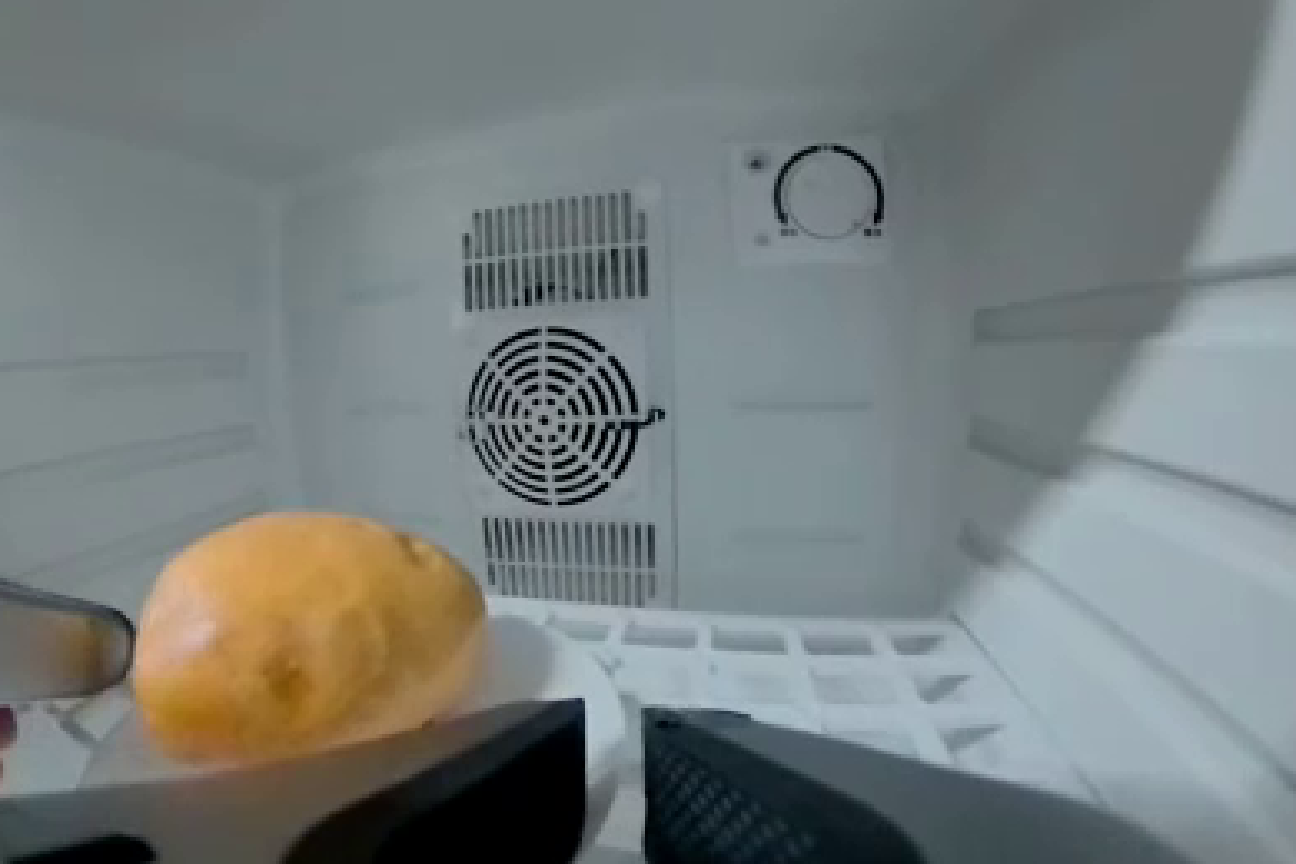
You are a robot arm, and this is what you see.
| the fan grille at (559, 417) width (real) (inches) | 3 |
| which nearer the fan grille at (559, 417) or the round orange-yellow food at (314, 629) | round orange-yellow food |
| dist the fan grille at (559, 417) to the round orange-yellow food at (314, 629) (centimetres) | 14 |
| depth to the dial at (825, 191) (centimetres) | 18 |
